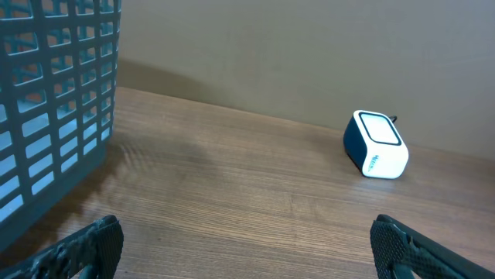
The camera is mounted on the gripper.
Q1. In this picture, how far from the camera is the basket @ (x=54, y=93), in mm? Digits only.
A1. 224

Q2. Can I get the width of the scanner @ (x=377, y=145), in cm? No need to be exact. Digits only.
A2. 10

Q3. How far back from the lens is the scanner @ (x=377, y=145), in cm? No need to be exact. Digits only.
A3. 46

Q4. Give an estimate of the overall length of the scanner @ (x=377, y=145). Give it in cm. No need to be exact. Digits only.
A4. 15

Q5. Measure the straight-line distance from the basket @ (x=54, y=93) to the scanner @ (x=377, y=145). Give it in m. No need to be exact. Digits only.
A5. 0.47

